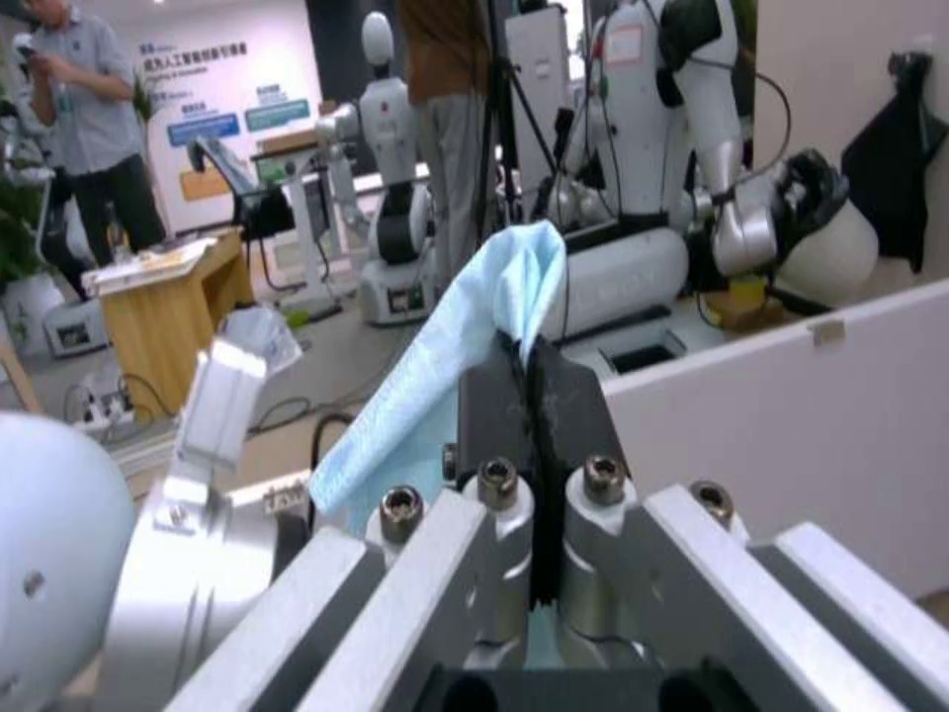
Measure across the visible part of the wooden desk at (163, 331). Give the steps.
True size ~ 60.0 cm
Edges: (115, 349), (252, 300)
Apparent size = sqrt((252 - 115)**2 + (349 - 300)**2) = 145 px
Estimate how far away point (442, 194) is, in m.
1.847
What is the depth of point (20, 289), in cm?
259.3
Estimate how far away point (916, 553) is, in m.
0.745
